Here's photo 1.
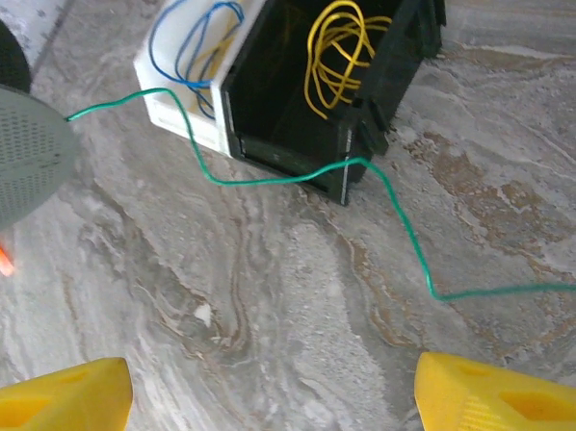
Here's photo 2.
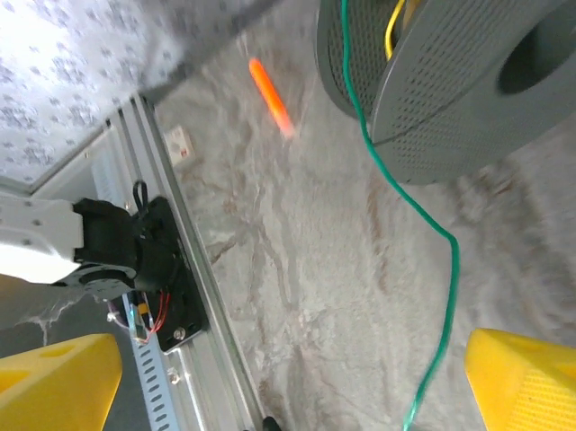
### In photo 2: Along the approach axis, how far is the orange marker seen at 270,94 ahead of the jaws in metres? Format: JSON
{"estimate_m": 0.398}

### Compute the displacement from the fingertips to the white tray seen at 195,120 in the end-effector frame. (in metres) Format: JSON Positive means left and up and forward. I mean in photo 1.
{"left_m": 0.068, "up_m": 0.016, "forward_m": 0.291}

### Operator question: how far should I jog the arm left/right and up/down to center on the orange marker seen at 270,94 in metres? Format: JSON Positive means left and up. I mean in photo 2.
{"left_m": 0.023, "up_m": 0.022}

